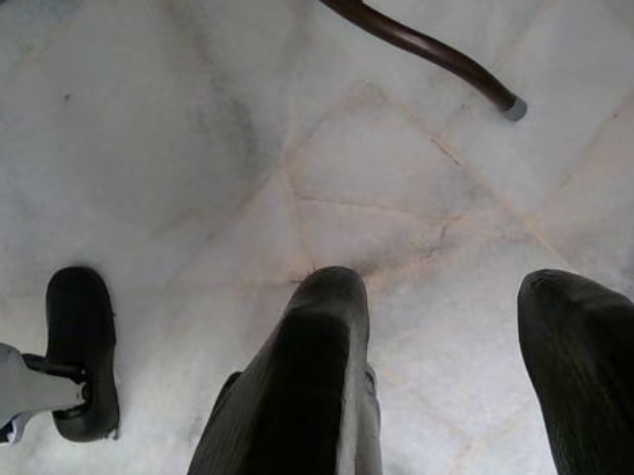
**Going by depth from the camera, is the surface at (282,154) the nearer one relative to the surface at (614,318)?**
no

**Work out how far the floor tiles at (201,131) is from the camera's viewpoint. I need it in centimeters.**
About 65.7 cm.

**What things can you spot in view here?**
A pale veined floor, a brown curved tube with a grey tip, a black rounded piece on a grey arm, and two dark gripper fingers.

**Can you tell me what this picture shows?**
It looks down past dark gripper fingers at a pale, marble-like floor with a curved brown tube at the top and a black, rounded object at the left.

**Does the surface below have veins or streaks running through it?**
Yes, orange-brown and grey ones.

